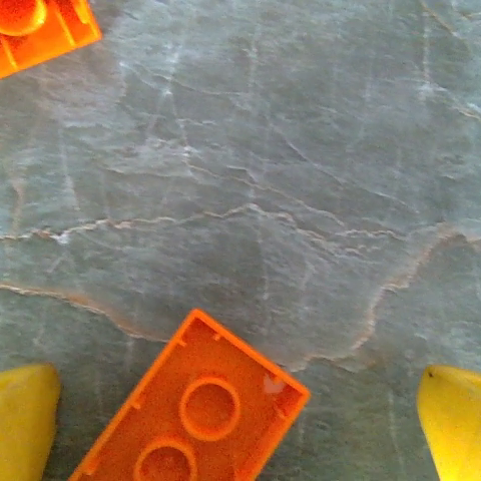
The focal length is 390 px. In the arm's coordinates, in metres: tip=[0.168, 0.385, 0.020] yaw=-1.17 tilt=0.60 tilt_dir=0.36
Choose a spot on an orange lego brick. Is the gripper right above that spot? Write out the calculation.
Orange lego brick: at (212, 406)
Going straight down, the gripper lands at: (240, 384)
Gap right in the image: about -0.006 m
Gap up in the image: about -0.003 m
Image right, in the arm's axes = (cos(yaw), sin(yaw)) = (cos(-1.17), sin(-1.17)) = (0.390, -0.921)
Image up, in the arm's axes = (-sin(yaw), cos(yaw)) = (0.921, 0.390)
Move = gap right * image right + gap up * image up = -0.006 * (0.390, -0.921) + (-0.003) * (0.921, 0.390) = (-0.005, 0.004) m
Target = tip + move = (0.168, 0.385) + (-0.005, 0.004) = (0.163, 0.389) m
Distance to move = sqrt((-0.005)^2 + 0.004^2) = 0.006 m
Lined up (within 0.02 m)? 0.006 < 0.02, so yes
